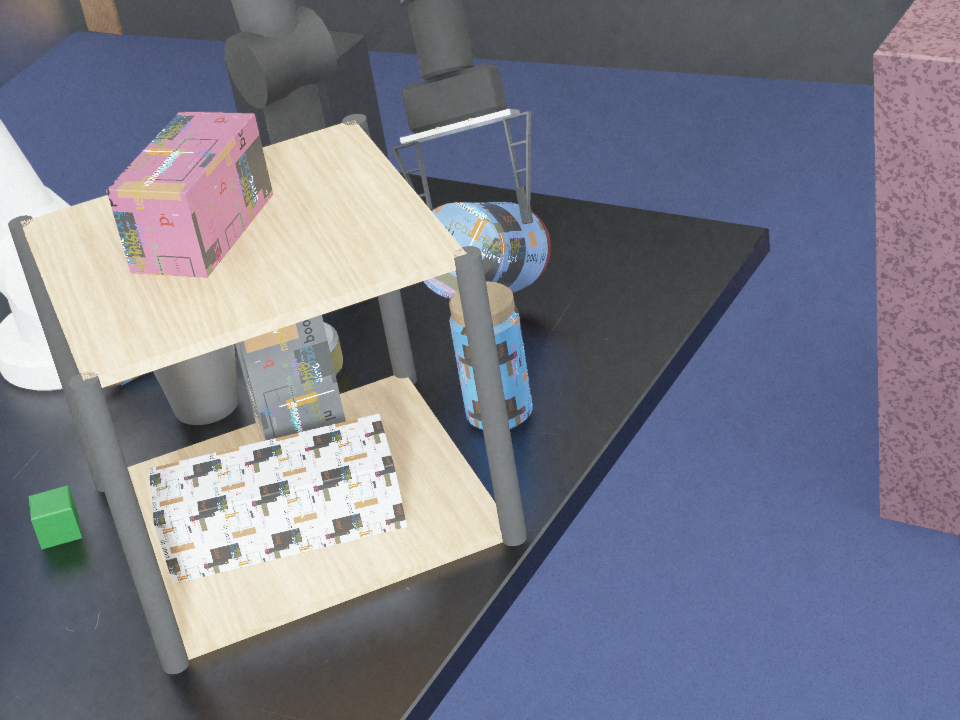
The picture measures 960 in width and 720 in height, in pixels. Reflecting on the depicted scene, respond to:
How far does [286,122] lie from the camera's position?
73.81 inches

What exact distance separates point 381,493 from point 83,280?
29.7 cm

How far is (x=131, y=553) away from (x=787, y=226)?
8.151ft

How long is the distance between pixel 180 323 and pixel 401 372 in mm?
400

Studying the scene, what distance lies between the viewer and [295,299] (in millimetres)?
1290

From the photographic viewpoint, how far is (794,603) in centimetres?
270.6

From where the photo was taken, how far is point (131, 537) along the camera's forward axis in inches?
51.52

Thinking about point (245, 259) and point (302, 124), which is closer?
point (245, 259)

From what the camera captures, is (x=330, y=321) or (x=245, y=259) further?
(x=330, y=321)

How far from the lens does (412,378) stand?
1664mm

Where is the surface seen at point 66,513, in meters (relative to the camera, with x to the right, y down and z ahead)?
(-0.356, 0.132, 1.526)

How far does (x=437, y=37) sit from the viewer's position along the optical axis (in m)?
1.661

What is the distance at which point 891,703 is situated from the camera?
8.246ft

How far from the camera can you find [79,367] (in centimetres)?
125.5

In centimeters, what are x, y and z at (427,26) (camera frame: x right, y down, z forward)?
(-4.9, -31.3, 166.4)

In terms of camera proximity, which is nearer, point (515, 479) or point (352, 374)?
point (515, 479)

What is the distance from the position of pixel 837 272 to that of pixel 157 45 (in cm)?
219.6
